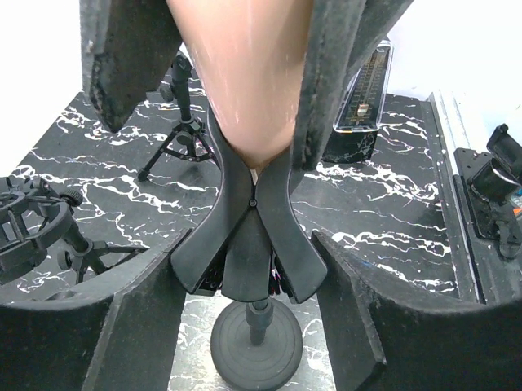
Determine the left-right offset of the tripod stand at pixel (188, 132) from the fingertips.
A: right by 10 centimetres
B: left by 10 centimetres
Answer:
B
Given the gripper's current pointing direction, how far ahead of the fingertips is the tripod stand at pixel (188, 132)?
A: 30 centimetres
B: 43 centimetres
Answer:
A
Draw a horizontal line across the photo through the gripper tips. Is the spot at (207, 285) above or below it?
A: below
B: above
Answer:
A
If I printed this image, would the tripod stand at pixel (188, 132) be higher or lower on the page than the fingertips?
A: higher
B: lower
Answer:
A
